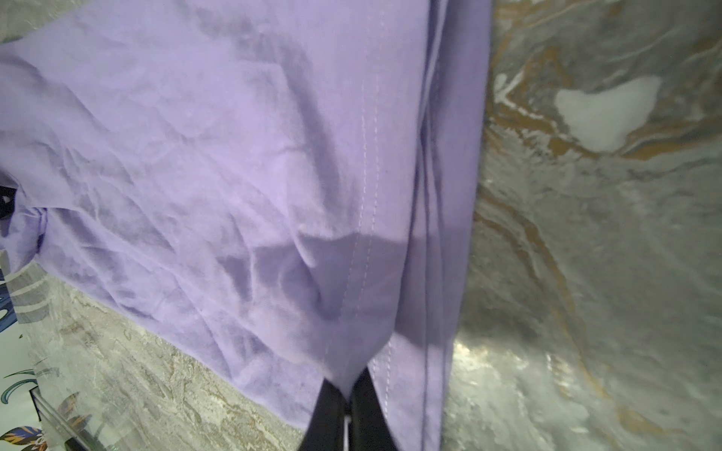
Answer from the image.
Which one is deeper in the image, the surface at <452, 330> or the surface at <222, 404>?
The surface at <222, 404>
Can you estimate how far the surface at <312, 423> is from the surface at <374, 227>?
6.0 centimeters
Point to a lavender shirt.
<234, 156>
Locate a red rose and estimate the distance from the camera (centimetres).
Not found
